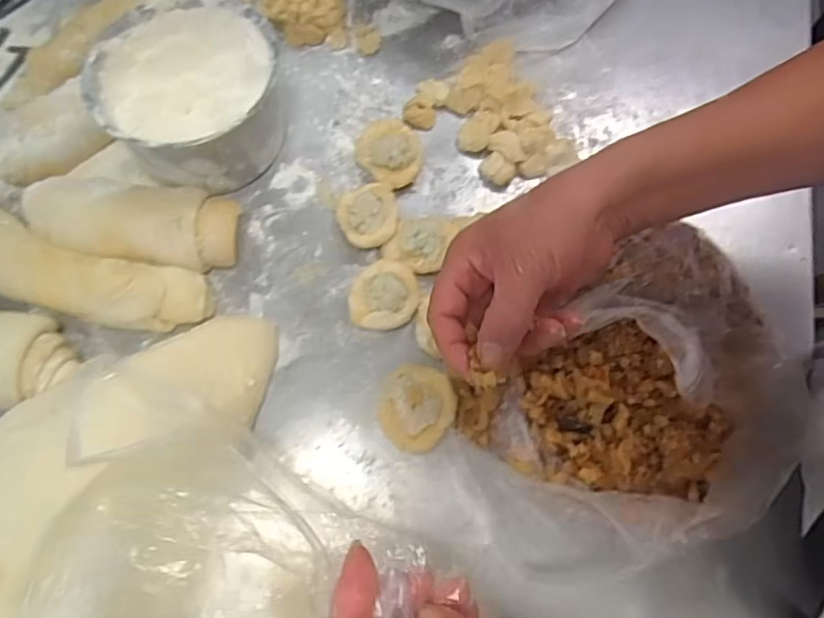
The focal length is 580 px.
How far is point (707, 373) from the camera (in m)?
0.36
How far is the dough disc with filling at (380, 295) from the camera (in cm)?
46.4
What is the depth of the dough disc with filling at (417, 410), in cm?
42.4
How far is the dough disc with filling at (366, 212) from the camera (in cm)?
49.2
